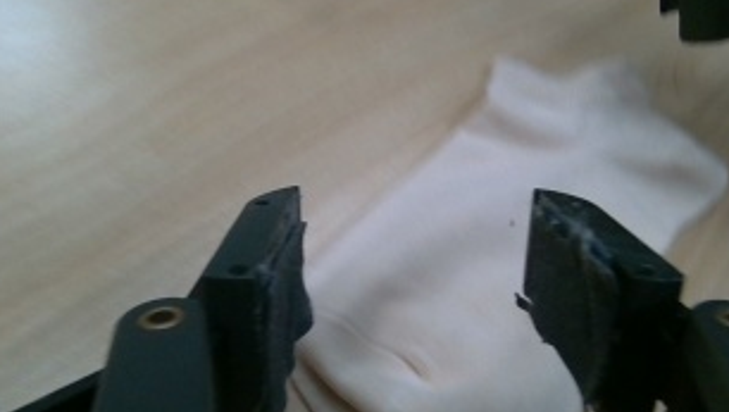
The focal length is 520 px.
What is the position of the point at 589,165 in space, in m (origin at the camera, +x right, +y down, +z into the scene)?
(0.078, -0.014, 0.180)

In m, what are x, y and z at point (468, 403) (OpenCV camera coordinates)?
(0.024, 0.047, 0.120)

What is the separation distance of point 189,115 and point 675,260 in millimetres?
157

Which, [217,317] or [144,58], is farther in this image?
[144,58]

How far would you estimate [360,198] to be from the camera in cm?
14.9

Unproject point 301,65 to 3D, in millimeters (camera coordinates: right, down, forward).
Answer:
(-21, -47, 175)

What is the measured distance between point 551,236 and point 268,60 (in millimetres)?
117

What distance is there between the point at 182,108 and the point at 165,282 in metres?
0.057

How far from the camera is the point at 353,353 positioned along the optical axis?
4.81 inches

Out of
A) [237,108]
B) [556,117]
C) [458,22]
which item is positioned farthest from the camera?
[458,22]

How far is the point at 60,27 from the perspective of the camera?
6.35 inches

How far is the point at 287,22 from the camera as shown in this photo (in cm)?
18.7

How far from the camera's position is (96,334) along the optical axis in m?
0.112

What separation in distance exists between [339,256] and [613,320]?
0.249ft

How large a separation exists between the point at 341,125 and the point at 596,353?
10.8 centimetres

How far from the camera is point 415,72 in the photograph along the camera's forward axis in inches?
7.36

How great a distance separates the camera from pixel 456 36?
0.205 meters

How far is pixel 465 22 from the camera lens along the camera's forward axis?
0.695ft

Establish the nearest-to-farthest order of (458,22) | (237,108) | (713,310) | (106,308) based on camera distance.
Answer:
(713,310) → (106,308) → (237,108) → (458,22)

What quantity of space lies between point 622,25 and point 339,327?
0.671 ft

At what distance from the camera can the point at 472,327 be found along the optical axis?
0.132 m

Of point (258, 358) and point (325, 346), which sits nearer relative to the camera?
point (258, 358)

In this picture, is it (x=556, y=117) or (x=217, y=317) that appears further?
(x=556, y=117)
